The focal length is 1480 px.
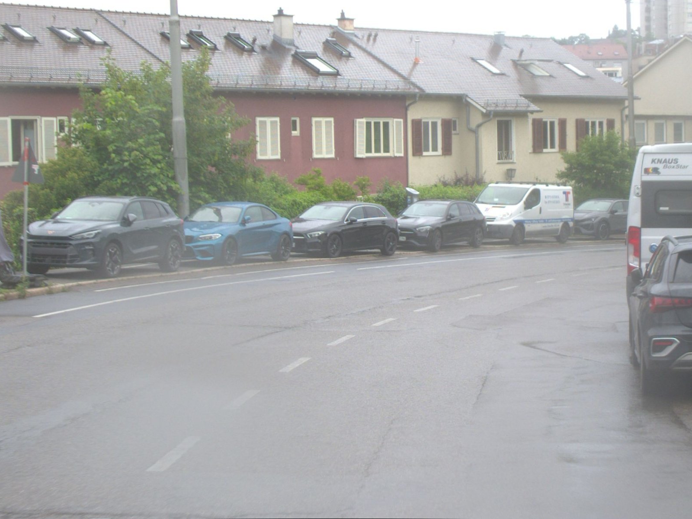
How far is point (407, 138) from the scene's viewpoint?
57479 millimetres

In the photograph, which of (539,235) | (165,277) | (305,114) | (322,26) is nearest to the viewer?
(165,277)

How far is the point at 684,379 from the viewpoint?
1350 cm

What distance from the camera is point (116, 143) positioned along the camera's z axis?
3811cm

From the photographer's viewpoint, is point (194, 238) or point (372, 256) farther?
point (372, 256)

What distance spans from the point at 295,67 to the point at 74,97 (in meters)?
10.8

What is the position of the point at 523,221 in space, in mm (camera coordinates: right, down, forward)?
(5685, -1196, 47395)

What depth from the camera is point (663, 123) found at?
6950 cm

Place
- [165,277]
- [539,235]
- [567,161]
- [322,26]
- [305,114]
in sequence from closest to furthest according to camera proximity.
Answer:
[165,277] < [539,235] < [305,114] < [322,26] < [567,161]

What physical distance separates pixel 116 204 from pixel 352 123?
84.6 feet

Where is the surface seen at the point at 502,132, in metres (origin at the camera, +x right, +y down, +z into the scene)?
(6.29, -5.05, 59.65)

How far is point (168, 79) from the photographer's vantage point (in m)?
41.7

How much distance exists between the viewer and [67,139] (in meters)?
45.6

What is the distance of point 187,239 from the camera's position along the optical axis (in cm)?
3187

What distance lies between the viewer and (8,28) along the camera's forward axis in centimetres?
4692

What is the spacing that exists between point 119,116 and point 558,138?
28264 millimetres

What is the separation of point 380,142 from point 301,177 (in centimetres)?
1174

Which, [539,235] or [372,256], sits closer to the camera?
[372,256]

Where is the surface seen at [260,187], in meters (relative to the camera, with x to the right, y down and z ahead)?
(-2.34, -1.96, 40.47)

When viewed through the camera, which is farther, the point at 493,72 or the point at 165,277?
the point at 493,72

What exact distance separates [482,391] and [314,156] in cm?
3989

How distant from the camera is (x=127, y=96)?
3767 centimetres

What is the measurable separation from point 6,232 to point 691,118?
50628mm
